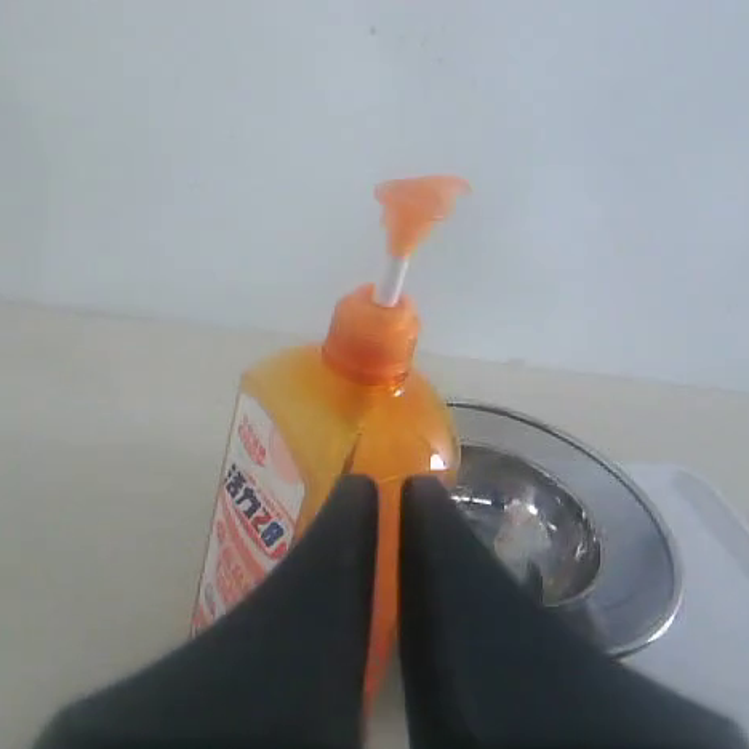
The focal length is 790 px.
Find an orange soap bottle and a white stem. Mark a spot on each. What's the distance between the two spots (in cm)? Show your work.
Orange soap bottle: at (338, 407), depth ≈ 30.3 cm
White stem: at (389, 292), depth ≈ 29.5 cm
Gap in the image plane ≈ 4.8 cm
Depth gap = 30.3 - 29.5 = 0.8 cm
Total distance = sqrt(gap in the image plane^2 + depth gap^2) = sqrt(4.8^2 + 0.8^2) = 4.9 cm
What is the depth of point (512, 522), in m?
0.533
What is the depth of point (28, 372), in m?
0.614
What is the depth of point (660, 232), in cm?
75.0
